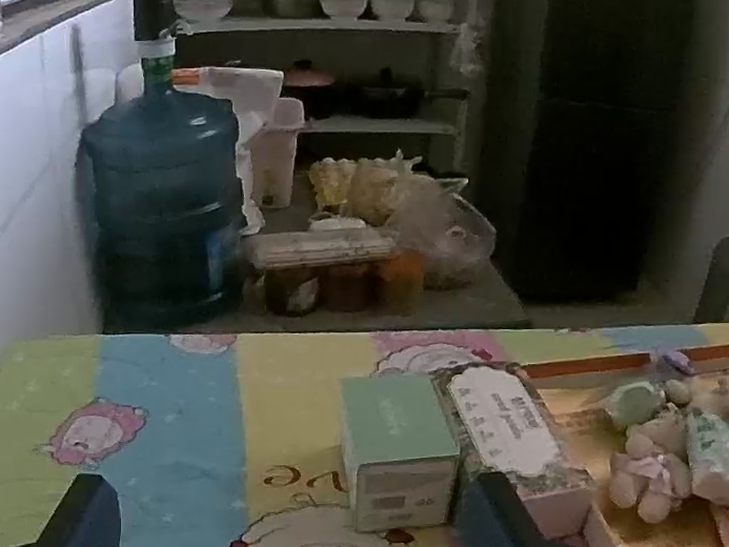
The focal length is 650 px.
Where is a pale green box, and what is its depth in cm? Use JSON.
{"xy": [393, 451], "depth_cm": 38.8}
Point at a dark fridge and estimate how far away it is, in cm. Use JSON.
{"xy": [601, 97], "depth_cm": 180.4}
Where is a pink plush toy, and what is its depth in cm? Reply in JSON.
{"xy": [645, 477], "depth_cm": 40.1}
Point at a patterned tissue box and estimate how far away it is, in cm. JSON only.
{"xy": [522, 437], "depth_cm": 40.5}
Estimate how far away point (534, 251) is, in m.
2.079
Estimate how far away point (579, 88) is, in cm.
178.9
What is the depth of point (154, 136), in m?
1.000
